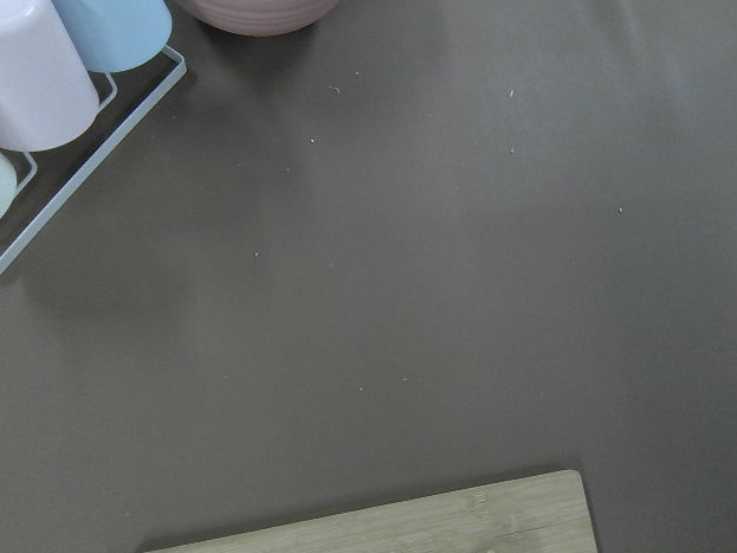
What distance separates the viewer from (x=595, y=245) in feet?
1.61

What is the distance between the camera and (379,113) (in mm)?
489

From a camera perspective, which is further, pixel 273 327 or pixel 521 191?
pixel 521 191

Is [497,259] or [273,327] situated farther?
[497,259]

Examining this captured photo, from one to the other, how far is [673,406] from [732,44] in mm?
398

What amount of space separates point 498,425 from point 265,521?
191 mm

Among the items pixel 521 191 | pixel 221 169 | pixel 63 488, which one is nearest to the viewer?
pixel 63 488

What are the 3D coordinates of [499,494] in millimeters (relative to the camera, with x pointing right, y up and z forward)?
(97, -161, 405)

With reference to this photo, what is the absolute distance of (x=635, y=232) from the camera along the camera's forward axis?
50.2 cm

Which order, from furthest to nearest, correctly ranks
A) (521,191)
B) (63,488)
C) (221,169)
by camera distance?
(521,191) → (221,169) → (63,488)

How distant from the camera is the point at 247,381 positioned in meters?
0.41

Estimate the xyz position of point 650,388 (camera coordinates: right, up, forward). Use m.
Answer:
(0.239, -0.095, 0.465)

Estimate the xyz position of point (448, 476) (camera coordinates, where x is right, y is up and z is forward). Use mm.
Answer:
(61, -153, 419)

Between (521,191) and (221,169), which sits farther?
(521,191)

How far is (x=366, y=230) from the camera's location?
1.506 ft

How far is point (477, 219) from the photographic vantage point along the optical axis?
0.48m

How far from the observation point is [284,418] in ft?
1.35

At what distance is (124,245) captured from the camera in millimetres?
423

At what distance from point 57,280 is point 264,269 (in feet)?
0.50

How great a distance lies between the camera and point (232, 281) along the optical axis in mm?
430

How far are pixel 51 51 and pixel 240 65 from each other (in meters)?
0.19

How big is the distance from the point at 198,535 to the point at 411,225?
28.5cm

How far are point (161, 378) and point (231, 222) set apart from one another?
13.1cm
